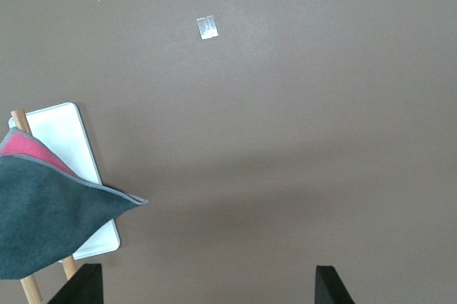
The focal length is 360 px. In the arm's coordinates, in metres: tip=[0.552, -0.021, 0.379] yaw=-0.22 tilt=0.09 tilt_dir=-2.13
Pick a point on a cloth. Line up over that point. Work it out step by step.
Cloth: at (35, 211)
Going straight down, the gripper lands at: (234, 134)
Gap right in the image ≈ -0.242 m
Gap up in the image ≈ -0.074 m
Image right, in the arm's axes = (cos(yaw), sin(yaw)) = (cos(-0.22), sin(-0.22)) = (0.976, -0.218)
Image up, in the arm's axes = (-sin(yaw), cos(yaw)) = (0.218, 0.976)
Move = gap right × image right + gap up × image up = -0.242 × (0.976, -0.218) + (-0.074) × (0.218, 0.976) = (-0.252, -0.019) m
Target = tip + move = (0.552, -0.021) + (-0.252, -0.019) = (0.300, -0.040) m
Distance to move = √((-0.252)² + (-0.019)²) = 0.253 m
Lined up before moving (within 0.02 m)? 0.253 ≥ 0.02, so no
